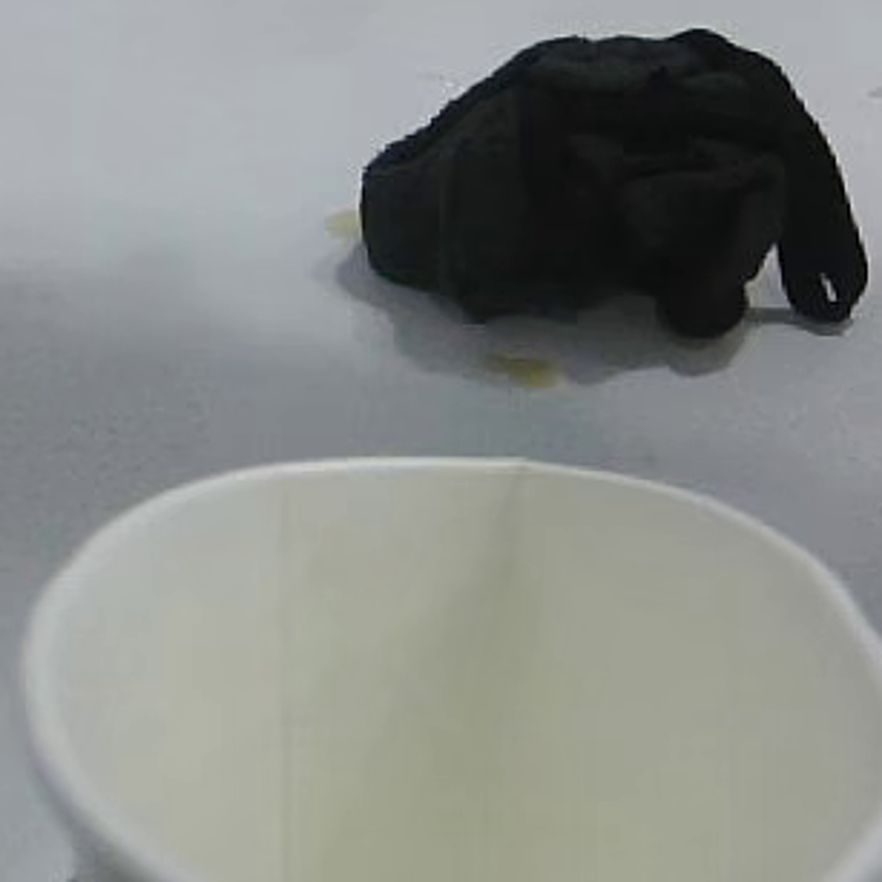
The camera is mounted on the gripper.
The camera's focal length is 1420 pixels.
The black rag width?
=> 51 mm
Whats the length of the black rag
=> 97 mm
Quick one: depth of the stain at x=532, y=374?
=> 282 mm
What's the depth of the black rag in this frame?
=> 272 mm
